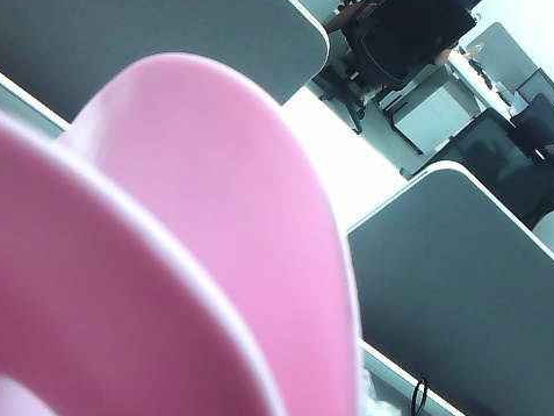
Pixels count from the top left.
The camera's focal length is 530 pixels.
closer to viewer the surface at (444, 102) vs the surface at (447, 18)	The surface at (447, 18)
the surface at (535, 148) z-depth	6.4 ft
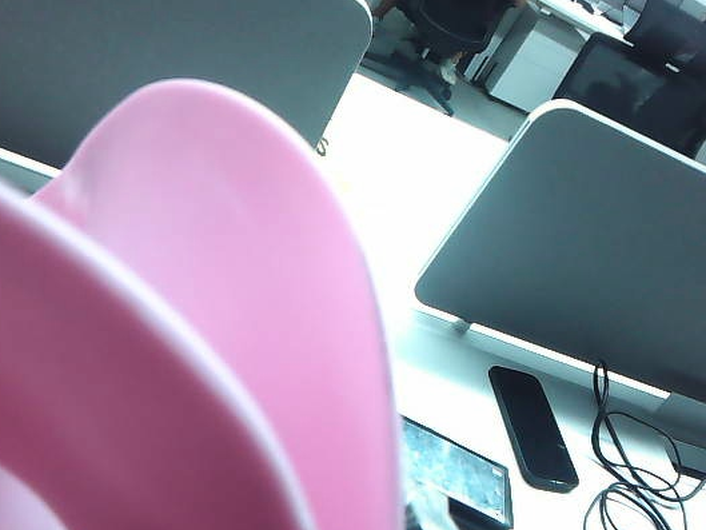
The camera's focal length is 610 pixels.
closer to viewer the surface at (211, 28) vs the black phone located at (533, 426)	The surface at (211, 28)
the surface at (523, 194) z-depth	2.3 ft
